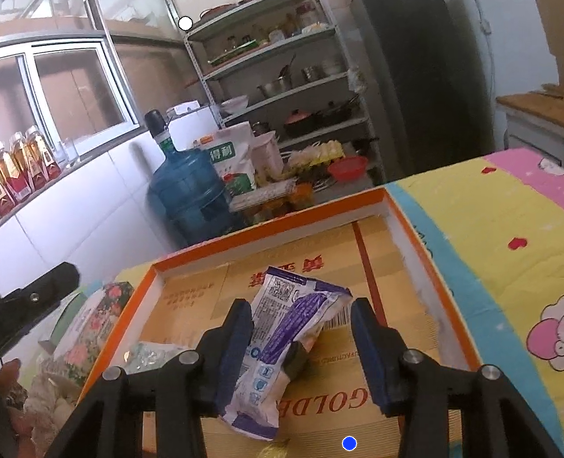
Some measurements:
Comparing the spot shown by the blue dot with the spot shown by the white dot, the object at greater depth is the spot shown by the white dot.
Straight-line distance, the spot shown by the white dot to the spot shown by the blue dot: 100.6 in.
